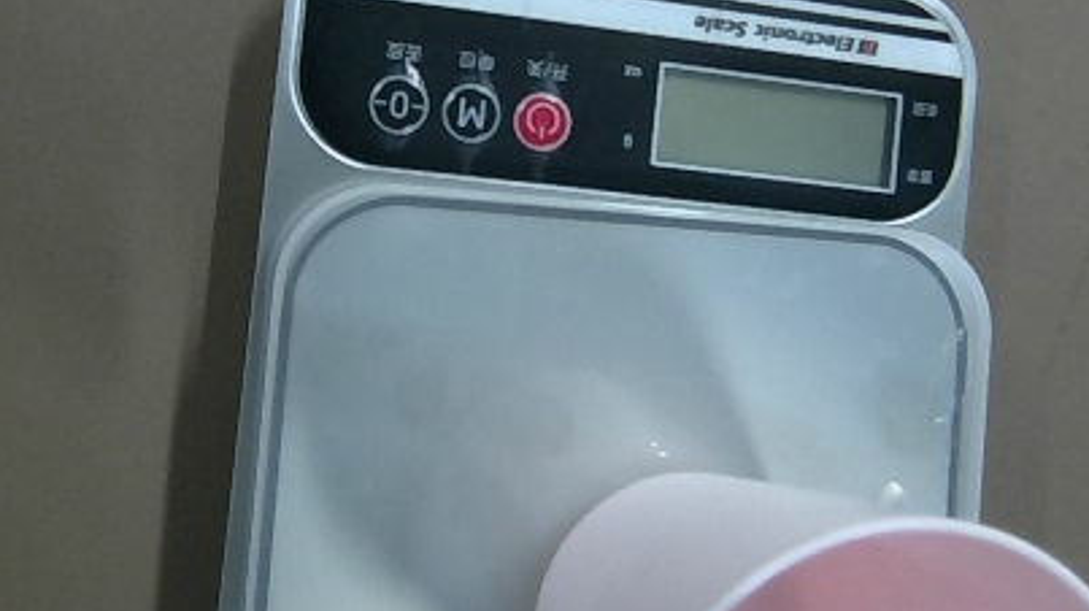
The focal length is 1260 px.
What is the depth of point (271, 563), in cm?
23.0
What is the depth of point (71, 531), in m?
0.25
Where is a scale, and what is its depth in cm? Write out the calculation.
Position in the image: (614, 204)
Edges: (248, 355), (982, 437)
Apparent span = sqrt((982 - 248)^2 + (437 - 355)^2) = 739 px
Actual span ≈ 15.0 cm
Distance from the camera = focal length * actual span / apparent span = 1260 * 15.0 / 739 = 25.6 cm
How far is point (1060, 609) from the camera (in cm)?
19.5
